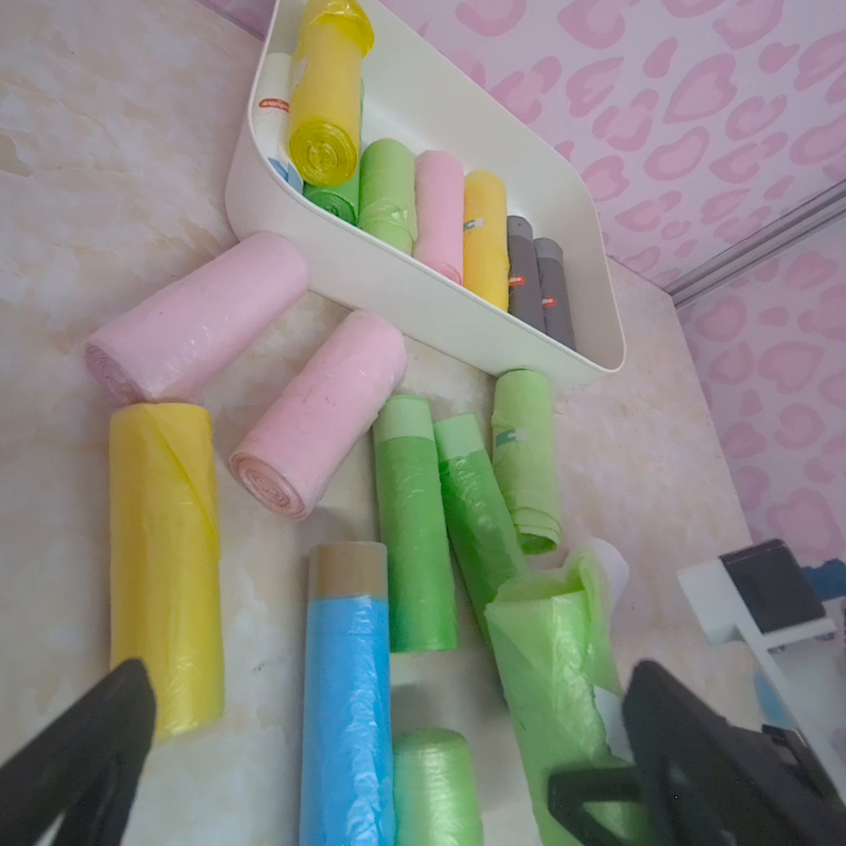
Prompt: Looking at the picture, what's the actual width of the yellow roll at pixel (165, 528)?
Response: About 4.3 centimeters.

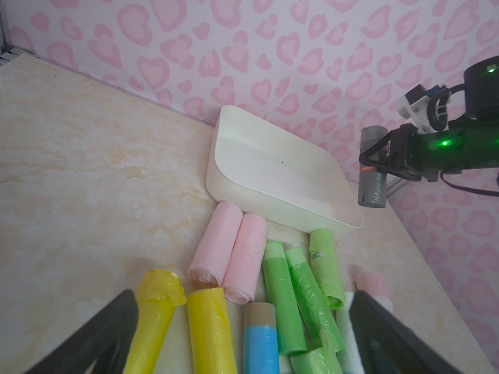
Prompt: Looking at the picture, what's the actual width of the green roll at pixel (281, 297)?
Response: About 4.0 centimeters.

